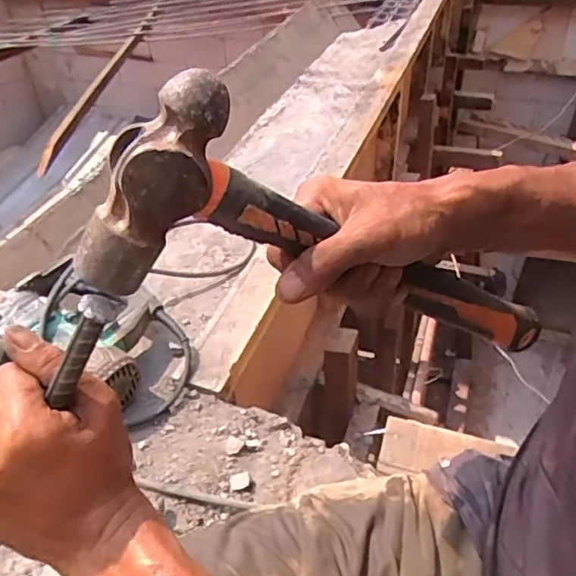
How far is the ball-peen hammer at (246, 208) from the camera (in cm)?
37.6
